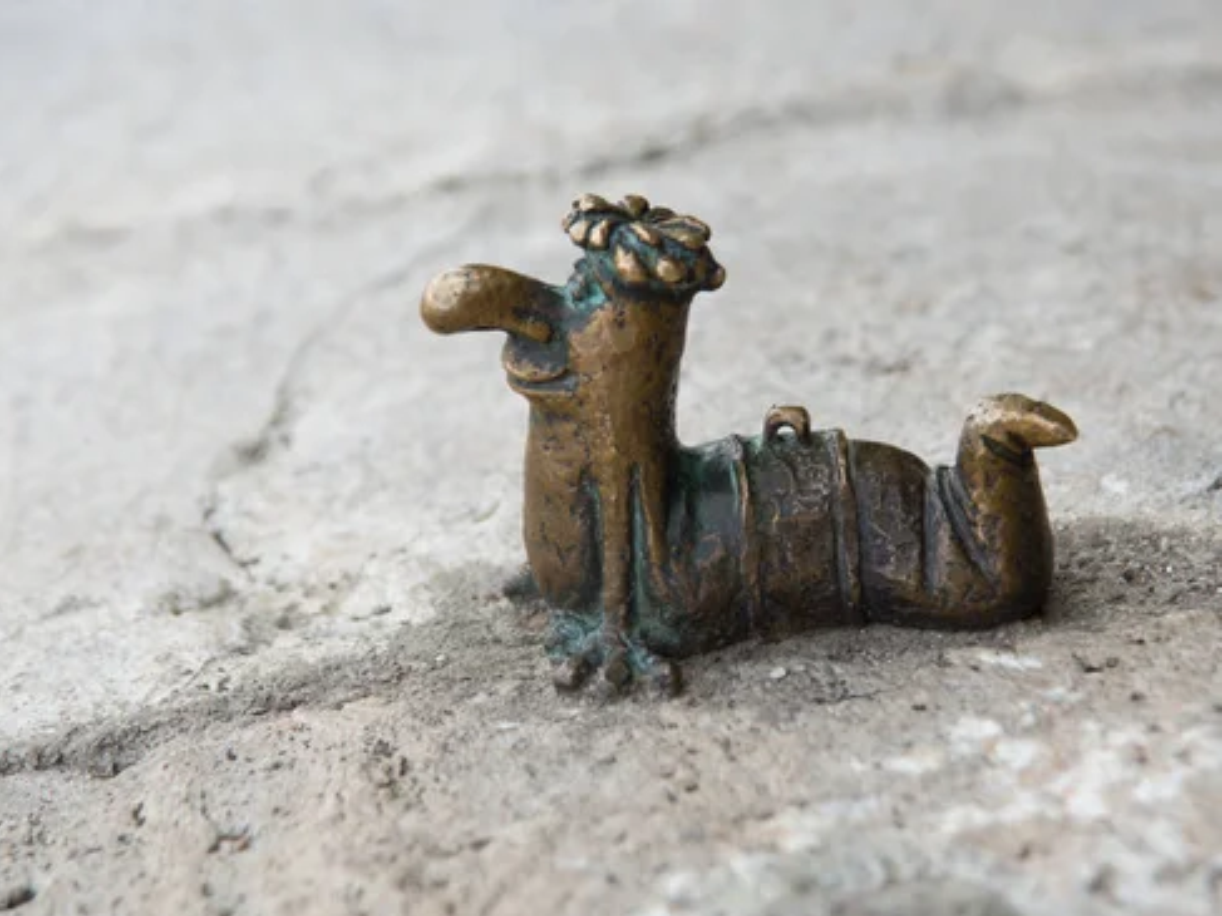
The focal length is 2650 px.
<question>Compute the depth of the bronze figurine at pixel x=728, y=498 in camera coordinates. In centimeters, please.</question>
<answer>50.6 cm</answer>
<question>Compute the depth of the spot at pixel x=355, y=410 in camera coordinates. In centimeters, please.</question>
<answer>66.5 cm</answer>
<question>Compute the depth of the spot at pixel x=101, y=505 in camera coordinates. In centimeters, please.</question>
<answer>63.7 cm</answer>
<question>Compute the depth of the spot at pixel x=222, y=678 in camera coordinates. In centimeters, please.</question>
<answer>54.9 cm</answer>
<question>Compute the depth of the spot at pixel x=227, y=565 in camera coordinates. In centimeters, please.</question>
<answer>60.3 cm</answer>
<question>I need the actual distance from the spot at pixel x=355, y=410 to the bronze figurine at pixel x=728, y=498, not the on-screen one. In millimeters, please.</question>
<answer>178 mm</answer>
